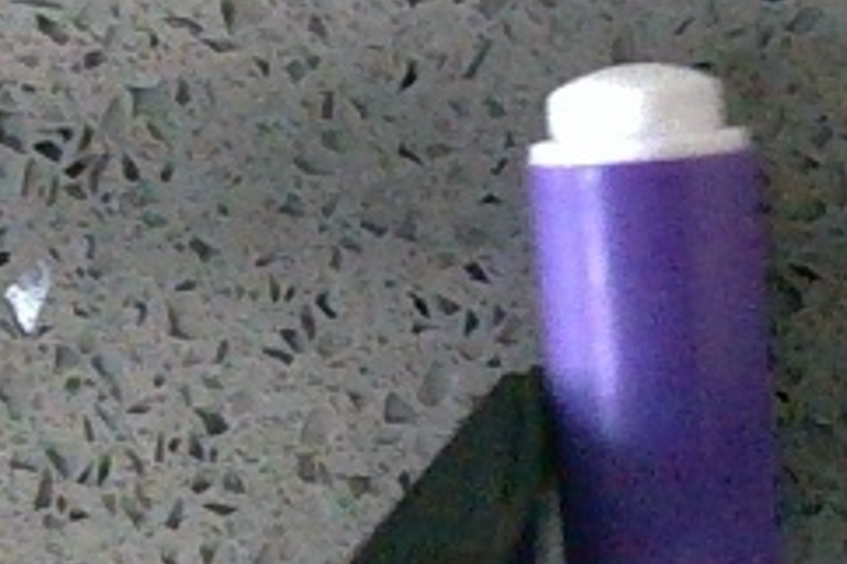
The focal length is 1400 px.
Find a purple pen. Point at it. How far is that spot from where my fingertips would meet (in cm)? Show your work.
Where the fingertips would meet: at (748, 434), depth ≈ 10.2 cm
Purple pen: at (645, 180), depth ≈ 9.1 cm
Forward = object depth − fingertip depth = 9.1 − 10.2 = -1.1 cm
Right of the fingertips ≈ -0.8 cm
Down from the fingertips ≈ -1.9 cm
Total distance = √(forward² + right² + down²) = √((-1.1)² + (-0.8)² + (-1.9)²) = 2.3 cm
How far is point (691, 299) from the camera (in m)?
0.092
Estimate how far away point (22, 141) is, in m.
0.106
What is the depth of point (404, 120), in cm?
10.5
